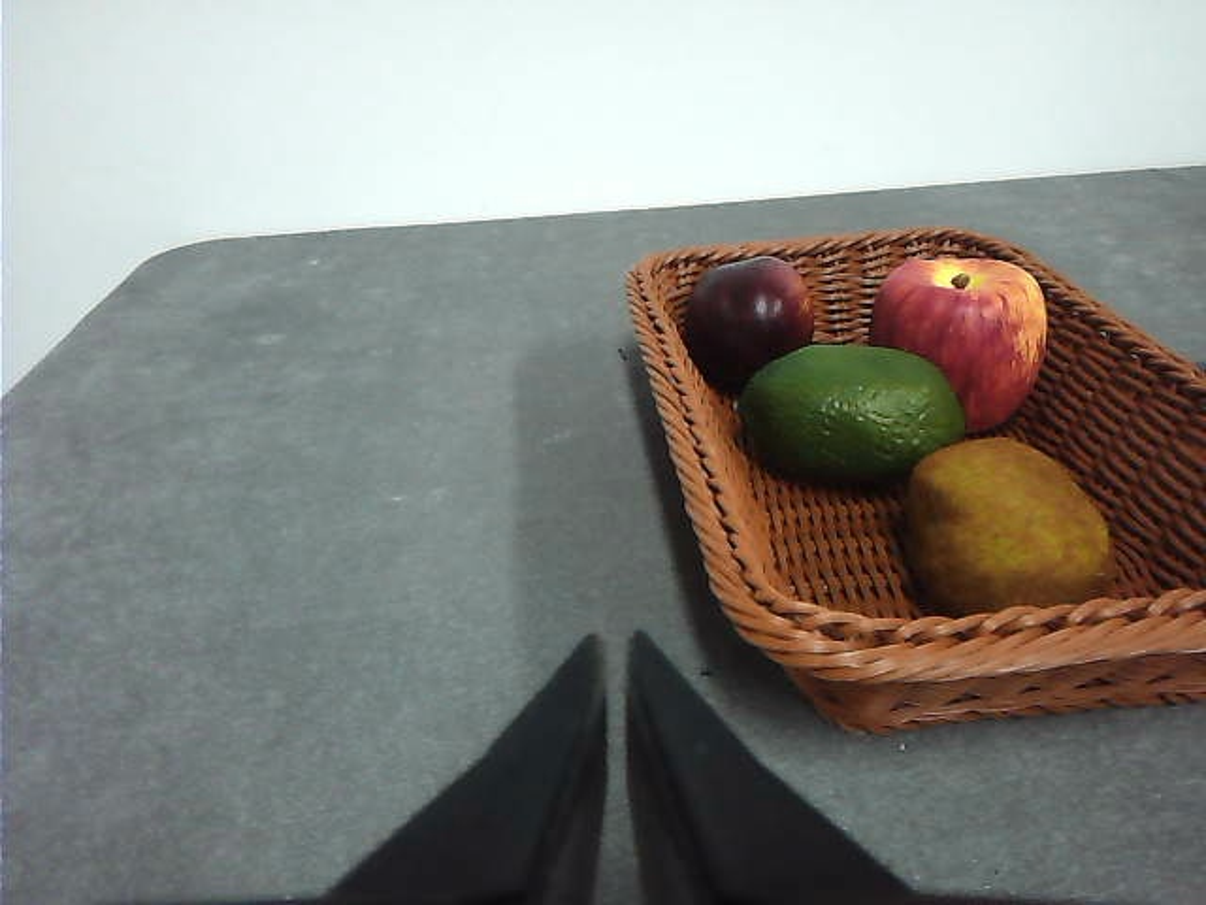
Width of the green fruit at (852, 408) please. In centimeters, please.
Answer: about 5.5 cm
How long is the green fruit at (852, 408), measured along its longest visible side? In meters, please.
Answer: about 0.083 m
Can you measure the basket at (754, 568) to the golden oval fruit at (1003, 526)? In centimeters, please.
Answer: about 8.5 cm
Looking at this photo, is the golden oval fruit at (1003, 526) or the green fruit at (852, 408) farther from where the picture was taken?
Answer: the green fruit
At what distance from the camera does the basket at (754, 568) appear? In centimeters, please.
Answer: about 22.3 cm
